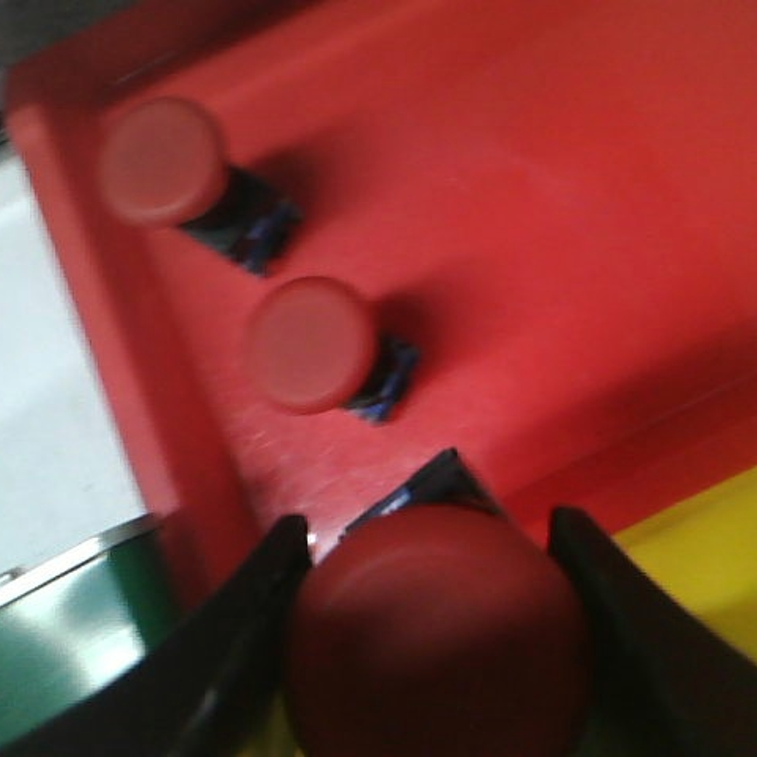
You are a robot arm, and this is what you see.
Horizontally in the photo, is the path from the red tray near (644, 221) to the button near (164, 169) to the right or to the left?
Left
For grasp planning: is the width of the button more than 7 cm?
No
